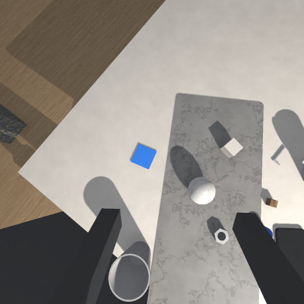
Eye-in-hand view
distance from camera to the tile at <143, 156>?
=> Approx. 16.9 in.
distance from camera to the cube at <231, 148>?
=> Approx. 14.3 in.
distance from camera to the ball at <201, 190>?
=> Approx. 12.9 in.
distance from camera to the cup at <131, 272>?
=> Approx. 13.8 in.
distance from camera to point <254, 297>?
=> Approx. 12.9 in.
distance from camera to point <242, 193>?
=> Approx. 14.6 in.
